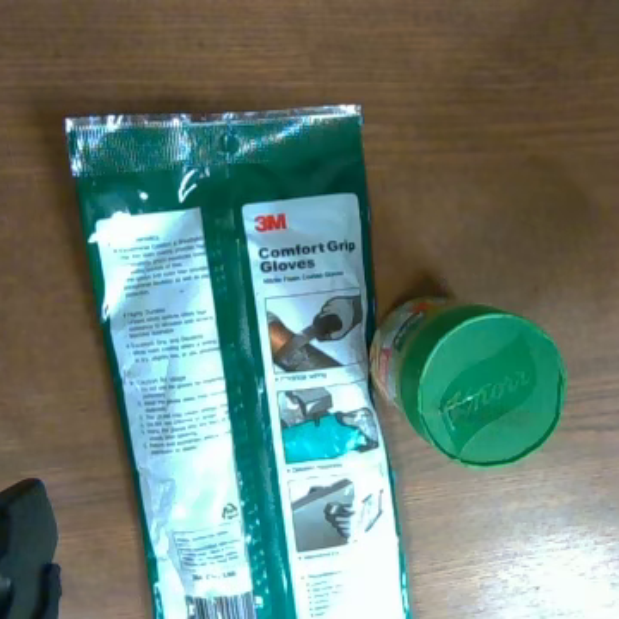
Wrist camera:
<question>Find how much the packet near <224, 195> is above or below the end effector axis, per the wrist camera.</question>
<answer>0.3 cm up</answer>
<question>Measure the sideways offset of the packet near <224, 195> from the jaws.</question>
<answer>5.5 cm left</answer>
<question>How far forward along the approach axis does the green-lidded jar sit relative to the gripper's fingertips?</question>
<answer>roughly 12.1 cm</answer>
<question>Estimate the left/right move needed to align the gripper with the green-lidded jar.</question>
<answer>5.3 cm right</answer>
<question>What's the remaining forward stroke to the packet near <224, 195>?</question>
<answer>roughly 19.8 cm</answer>
